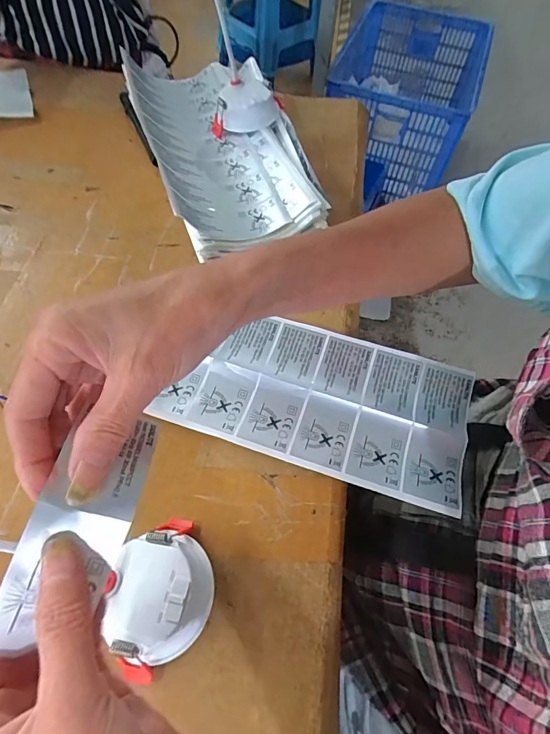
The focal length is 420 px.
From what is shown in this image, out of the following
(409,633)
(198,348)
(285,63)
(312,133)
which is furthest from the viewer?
(285,63)

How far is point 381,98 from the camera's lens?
140.0 cm

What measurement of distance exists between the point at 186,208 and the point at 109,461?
0.923ft

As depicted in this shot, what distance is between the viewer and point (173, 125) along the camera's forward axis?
0.485m

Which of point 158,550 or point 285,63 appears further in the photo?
point 285,63

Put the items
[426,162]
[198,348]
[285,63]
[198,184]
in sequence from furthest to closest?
[285,63] → [426,162] → [198,184] → [198,348]

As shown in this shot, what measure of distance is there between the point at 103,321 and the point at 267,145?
374 millimetres

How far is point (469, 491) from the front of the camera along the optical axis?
0.341 meters

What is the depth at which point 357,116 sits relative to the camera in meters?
0.558

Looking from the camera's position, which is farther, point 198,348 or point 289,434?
point 289,434

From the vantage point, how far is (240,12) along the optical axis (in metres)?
2.046

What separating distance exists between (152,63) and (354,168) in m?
0.567

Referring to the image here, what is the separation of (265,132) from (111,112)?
0.703 ft

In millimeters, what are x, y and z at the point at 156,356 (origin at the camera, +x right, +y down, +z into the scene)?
(-51, -5, 183)

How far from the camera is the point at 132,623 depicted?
23.8 cm

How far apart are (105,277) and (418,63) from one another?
7.508ft

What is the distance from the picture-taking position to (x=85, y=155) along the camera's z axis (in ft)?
1.620

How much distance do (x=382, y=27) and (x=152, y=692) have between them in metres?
2.179

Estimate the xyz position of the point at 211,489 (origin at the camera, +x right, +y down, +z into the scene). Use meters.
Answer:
(-0.046, 0.088, 0.307)

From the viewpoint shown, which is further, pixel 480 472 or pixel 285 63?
pixel 285 63

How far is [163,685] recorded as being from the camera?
0.248 metres

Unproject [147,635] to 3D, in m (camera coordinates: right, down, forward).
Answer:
(-0.071, 0.148, 0.234)

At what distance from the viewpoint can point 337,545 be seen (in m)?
0.292
